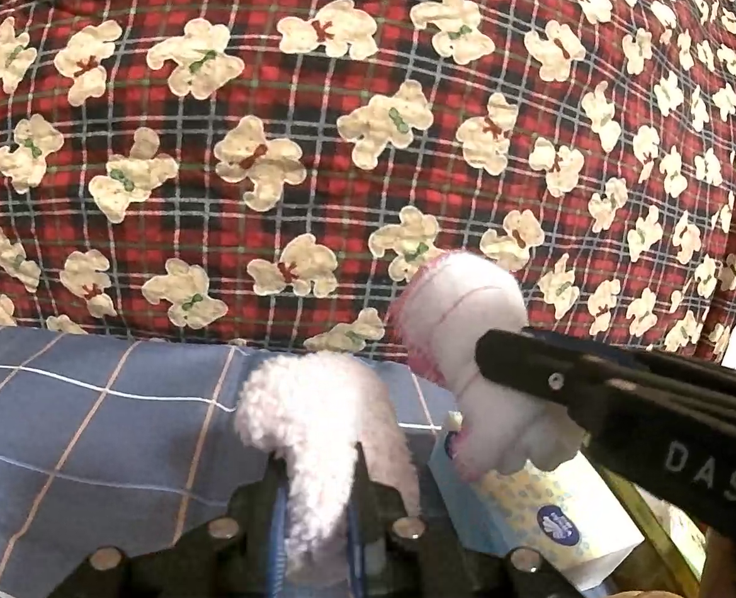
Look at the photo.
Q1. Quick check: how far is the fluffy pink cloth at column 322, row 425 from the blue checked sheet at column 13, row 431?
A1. About 0.24 m.

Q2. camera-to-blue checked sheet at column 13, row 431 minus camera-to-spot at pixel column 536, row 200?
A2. About -0.19 m.

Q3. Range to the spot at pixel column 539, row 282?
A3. About 0.40 m.

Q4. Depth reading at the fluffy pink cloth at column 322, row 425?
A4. About 0.10 m.

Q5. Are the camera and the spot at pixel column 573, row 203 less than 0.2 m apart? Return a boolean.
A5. False

